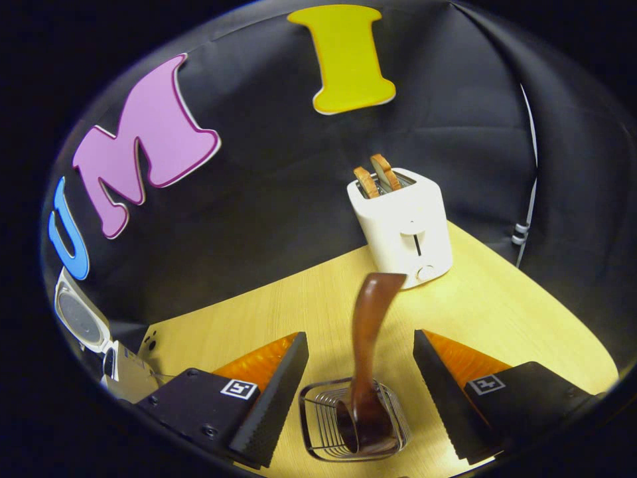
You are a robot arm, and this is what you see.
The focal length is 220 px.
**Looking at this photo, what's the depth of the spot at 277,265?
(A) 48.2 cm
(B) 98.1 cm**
A

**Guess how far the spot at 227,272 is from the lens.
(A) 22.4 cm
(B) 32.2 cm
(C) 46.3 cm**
C

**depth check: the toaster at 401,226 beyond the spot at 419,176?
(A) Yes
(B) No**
B

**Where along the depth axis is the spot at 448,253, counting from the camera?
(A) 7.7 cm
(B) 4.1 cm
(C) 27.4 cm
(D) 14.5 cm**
C

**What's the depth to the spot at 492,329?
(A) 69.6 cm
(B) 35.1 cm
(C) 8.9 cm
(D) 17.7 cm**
D

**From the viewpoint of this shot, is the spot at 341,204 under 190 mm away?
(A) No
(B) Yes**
A

